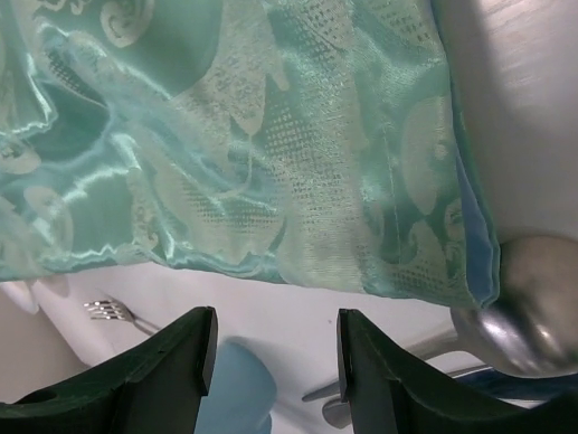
Relative to the jaws, the side-to-side position of the fork is eight inches left.
The horizontal offset in the image from the tool tip to the spoon at (559, 314) is three inches right.
Projected onto the approach axis, the distance from the fingertips to the fork comes to seven inches.
The estimated depth of the spoon at (559, 314) from the camera is five inches.
